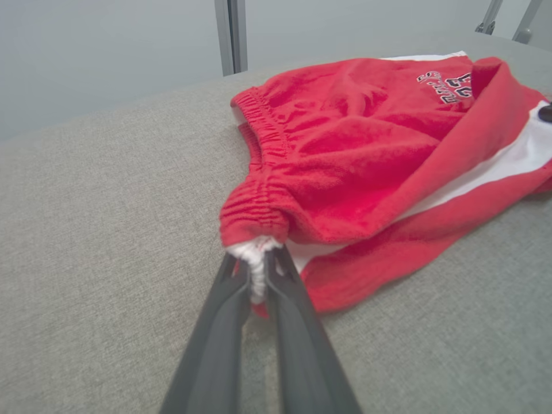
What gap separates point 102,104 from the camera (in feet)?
1.741

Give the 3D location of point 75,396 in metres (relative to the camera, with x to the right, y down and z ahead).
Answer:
(-0.082, 0.078, 0.111)

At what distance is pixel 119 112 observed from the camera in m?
0.292

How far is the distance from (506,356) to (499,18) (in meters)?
1.222

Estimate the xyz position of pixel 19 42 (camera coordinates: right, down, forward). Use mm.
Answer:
(-401, -259, 404)

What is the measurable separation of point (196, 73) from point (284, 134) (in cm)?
51.2

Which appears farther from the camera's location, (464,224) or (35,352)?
(464,224)

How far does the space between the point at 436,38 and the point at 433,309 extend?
1.680 ft

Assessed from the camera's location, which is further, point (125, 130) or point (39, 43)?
point (39, 43)

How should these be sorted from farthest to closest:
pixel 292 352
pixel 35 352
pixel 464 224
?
pixel 464 224, pixel 35 352, pixel 292 352

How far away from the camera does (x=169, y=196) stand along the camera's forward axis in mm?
188

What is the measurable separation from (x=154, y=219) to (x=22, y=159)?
6.41 inches

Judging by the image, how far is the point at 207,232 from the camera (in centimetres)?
16.7

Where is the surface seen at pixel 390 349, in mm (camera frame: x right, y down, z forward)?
(51, 64, 131)

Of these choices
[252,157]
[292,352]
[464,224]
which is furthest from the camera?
[252,157]

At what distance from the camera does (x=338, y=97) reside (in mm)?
218

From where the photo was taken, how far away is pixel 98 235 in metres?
0.165

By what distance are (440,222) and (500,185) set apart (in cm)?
5.2

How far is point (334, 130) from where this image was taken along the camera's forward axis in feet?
0.559

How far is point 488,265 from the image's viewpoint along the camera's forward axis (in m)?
0.160

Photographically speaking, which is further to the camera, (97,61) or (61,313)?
(97,61)

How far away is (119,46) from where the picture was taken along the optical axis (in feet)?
1.606

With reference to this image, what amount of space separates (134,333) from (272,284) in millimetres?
90
